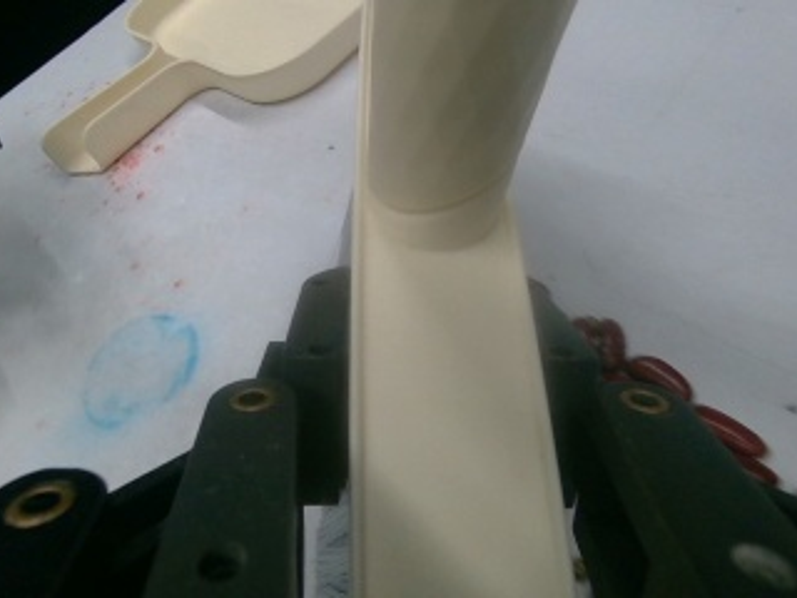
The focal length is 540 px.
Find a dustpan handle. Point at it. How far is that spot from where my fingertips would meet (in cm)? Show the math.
Where the fingertips would meet: at (415, 330), depth ≈ 11.2 cm
Dustpan handle: at (103, 128), depth ≈ 26.6 cm
Forward = object depth − fingertip depth = 26.6 − 11.2 = 15.4 cm
Right of the fingertips ≈ -14.2 cm
Down from the fingertips ≈ -9.1 cm
Straight-line distance = √(forward² + right² + down²) = √(15.4² + (-14.2)² + (-9.1)²) = 22.8 cm
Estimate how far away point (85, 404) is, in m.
0.194
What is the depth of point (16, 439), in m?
0.196
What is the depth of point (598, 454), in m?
0.069
